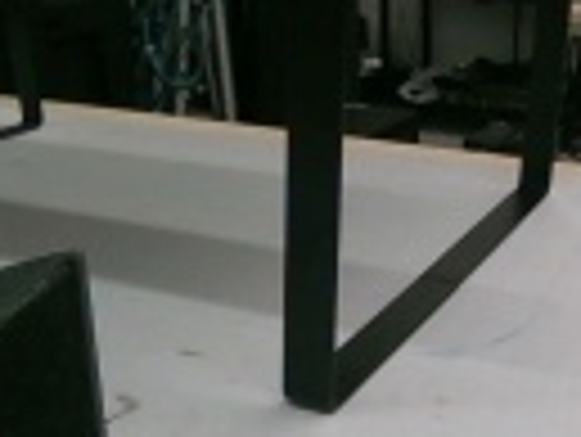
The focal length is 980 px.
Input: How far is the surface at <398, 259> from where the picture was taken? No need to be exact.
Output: 36 cm
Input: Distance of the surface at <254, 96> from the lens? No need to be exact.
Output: 264 cm
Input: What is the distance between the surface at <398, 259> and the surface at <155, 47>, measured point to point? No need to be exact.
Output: 218 cm
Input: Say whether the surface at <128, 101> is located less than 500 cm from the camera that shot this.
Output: yep
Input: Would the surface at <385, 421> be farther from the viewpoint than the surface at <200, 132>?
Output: nope
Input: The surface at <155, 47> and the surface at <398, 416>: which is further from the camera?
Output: the surface at <155, 47>
